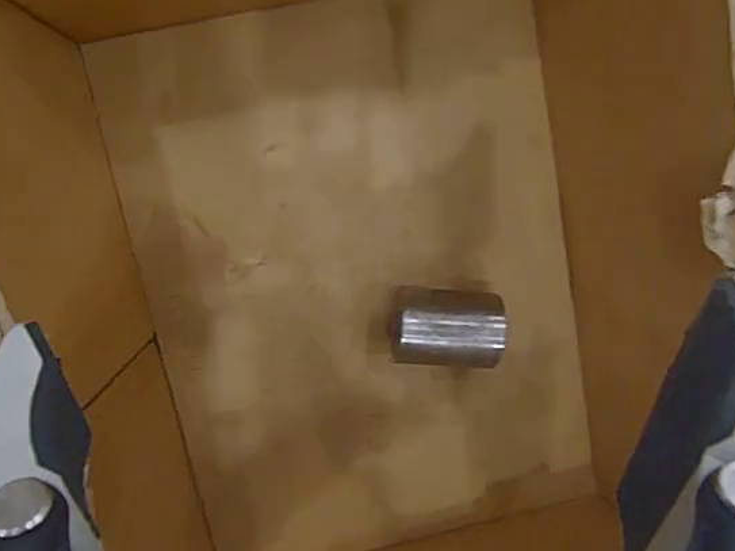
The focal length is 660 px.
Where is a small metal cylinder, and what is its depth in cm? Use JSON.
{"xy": [433, 325], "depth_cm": 32.1}
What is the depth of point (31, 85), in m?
0.248
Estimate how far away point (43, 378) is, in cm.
10.6
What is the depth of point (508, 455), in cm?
37.0
